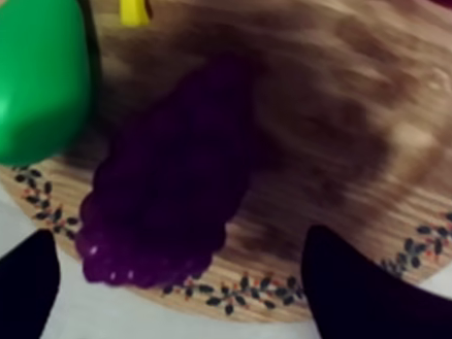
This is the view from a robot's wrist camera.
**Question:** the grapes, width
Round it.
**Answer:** About 0.06 m

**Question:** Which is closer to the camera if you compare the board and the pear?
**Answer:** The pear

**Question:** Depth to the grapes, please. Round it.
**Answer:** About 0.15 m

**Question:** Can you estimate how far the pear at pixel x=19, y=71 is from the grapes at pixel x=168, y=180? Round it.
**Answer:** About 0.07 m

